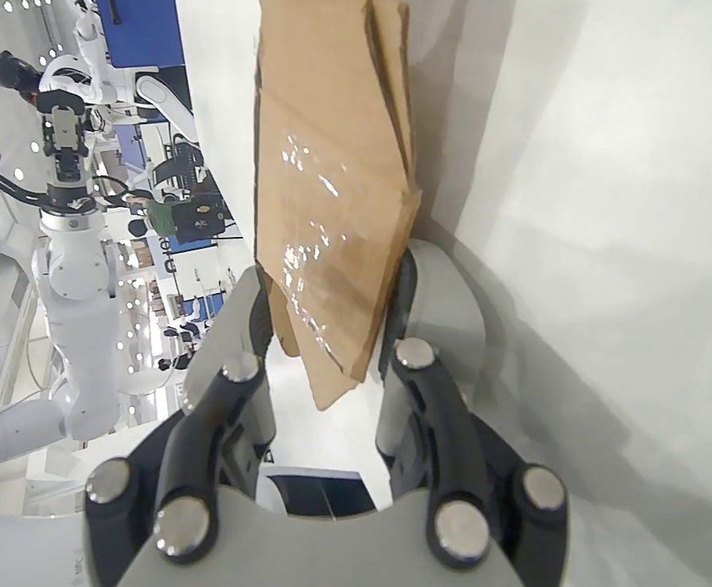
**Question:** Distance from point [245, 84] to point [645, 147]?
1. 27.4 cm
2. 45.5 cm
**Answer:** 1.

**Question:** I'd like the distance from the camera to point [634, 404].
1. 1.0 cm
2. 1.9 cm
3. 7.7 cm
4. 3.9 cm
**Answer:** 3.

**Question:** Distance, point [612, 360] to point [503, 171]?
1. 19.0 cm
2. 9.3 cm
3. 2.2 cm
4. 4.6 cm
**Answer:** 4.

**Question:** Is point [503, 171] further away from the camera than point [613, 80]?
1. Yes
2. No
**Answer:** 1.

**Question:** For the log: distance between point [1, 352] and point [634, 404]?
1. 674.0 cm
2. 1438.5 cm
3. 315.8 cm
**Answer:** 1.

